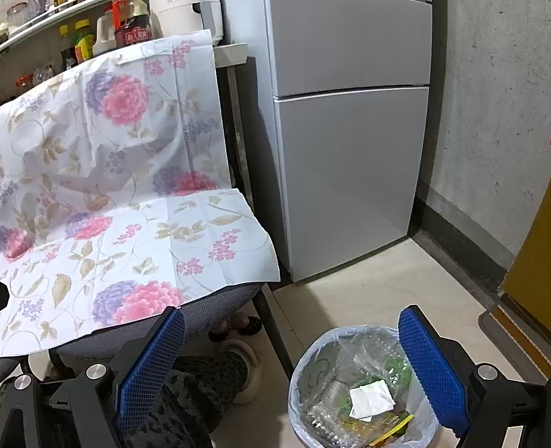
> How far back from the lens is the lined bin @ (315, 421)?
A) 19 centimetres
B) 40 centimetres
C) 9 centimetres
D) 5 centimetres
B
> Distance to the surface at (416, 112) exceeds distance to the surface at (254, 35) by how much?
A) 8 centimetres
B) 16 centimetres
B
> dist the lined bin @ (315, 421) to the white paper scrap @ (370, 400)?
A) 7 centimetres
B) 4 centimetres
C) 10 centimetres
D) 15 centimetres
C
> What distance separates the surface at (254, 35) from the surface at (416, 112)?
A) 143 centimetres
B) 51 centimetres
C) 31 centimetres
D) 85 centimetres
B
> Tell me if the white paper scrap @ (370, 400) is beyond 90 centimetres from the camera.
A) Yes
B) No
B
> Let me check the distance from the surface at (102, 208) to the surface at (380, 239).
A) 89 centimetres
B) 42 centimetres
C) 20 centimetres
A
